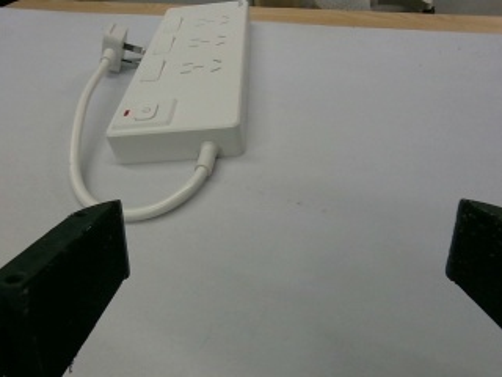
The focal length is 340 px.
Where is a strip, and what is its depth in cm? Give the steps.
Pixel: (192, 71)
Edges: (130, 81), (245, 81)
Apparent size = 245 - 130 = 115 px
Physical size ≈ 8.8 cm
Depth = focal length · physical size / apparent size = 340 · 8.8 / 115 = 26.0 cm
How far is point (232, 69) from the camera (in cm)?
25.2
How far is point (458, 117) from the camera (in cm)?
22.7
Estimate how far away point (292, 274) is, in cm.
16.1
